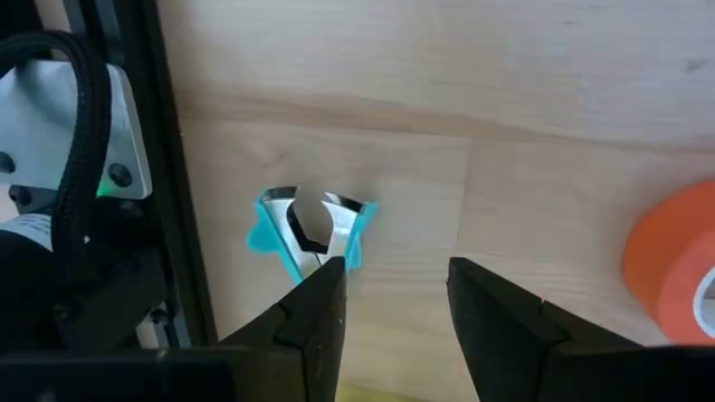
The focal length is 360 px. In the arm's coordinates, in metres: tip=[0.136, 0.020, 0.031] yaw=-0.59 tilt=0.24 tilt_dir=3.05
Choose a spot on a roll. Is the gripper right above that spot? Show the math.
Roll: pixel (668, 252)
Spot straight below the gripper: (406, 208)
Error right in the picture ≈ 0.083 m
Error up in the picture ≈ 0.003 m
Picture right, in the arm's axes = (cos(yaw), sin(yaw)) = (cos(-0.59), sin(-0.59)) = (0.831, -0.556)
Picture up, in the arm's axes = (-sin(yaw), cos(yaw)) = (0.556, 0.831)
Move = error right × picture right + error up × picture up = 0.083 × (0.831, -0.556) + 0.003 × (0.556, 0.831) = (0.071, -0.044) m
Goal = tip + move = (0.136, 0.020) + (0.071, -0.044) = (0.207, -0.024) m
Length of the move = √(0.071² + (-0.044)²) = 0.084 m
Lined up (within 0.02 m)? 0.084 ≥ 0.02, so no
